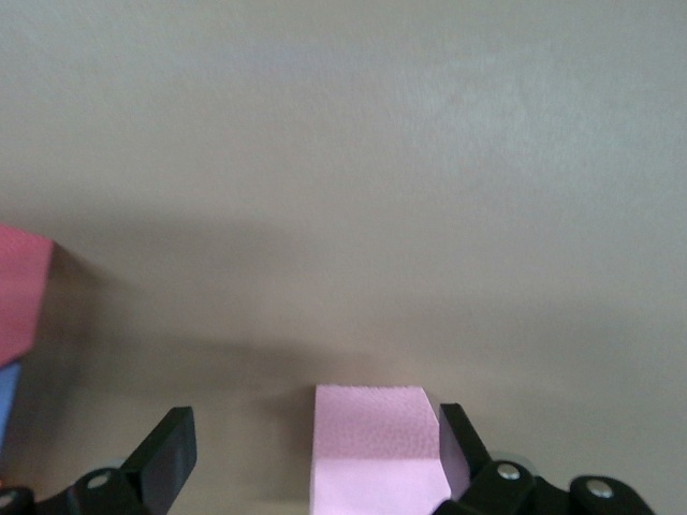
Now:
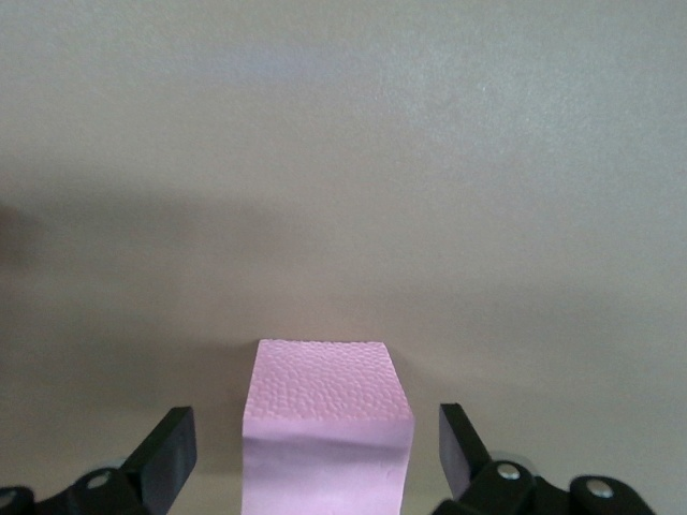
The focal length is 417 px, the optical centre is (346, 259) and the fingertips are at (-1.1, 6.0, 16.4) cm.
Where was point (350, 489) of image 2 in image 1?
out of view
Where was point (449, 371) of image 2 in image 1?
[477, 406]
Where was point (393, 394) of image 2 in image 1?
[435, 434]
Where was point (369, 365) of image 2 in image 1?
[412, 408]
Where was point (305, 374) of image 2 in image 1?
[358, 417]
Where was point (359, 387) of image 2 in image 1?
[405, 429]
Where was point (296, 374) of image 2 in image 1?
[350, 417]
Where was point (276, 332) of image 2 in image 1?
[328, 378]
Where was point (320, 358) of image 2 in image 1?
[369, 402]
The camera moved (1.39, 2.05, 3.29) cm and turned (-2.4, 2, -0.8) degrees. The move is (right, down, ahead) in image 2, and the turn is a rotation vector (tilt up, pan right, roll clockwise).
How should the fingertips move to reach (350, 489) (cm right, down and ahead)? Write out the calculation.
Same point in image 1: out of view, so can't triangulate
Depth: about 14.5 cm
Right of the camera = (x - centre x) * depth / focal length = (350 - 346) * 14.5 / 417 = 0.1 cm
Down from the camera = (y - centre y) * depth / focal length = (489 - 259) * 14.5 / 417 = 8.0 cm
Offset = (right, down, depth) - fingertips = (0.1, 8.0, 14.5) - (-1.1, 6.0, 16.4) = (1.2, 2.0, -1.9) cm
Between the fingers? no
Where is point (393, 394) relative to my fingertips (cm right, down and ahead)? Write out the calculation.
Same point in image 1: (435, 434)
Lens distortion: small
Corrected for the turn = (435, 434) rotated by (2.4, -2, 0.8) degrees = (416, 414)
Parallax in x = 416 - 393 = 23 px
Pixels from centre = 416 - 346 = 70 px
Depth = (focal length * move right - pixels from centre * move ahead) / parallax = (417 * 1.39 - 70 * 3.29) / 23 = (579.63 - 230.3) / 23 = 349.33 / 23 = 15.2 cm
Right of the camera = (x - centre x) * depth / focal length = (393 - 346) * 15.2 / 417 = 1.7 cm
Down from the camera = (y - centre y) * depth / focal length = (394 - 259) * 15.2 / 417 = 4.9 cm
Offset = (right, down, depth) - fingertips = (1.7, 4.9, 15.2) - (-1.1, 6.0, 16.4) = (2.8, -1.1, -1.2) cm
Between the fingers? maybe
